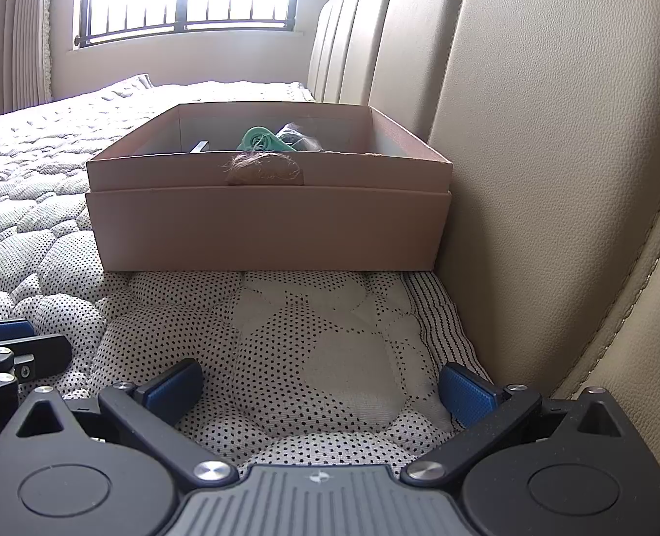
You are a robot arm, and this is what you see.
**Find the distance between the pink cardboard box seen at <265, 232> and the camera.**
7.3 inches

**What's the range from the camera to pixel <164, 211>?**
6.7 inches

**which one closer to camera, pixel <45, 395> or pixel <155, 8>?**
pixel <45, 395>

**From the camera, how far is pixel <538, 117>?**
4.8 inches

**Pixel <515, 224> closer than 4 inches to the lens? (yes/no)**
no

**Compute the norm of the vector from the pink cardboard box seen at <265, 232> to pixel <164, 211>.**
2.1 inches

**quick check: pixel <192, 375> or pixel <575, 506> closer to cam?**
pixel <575, 506>

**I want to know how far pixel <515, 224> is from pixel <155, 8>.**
91.3 inches

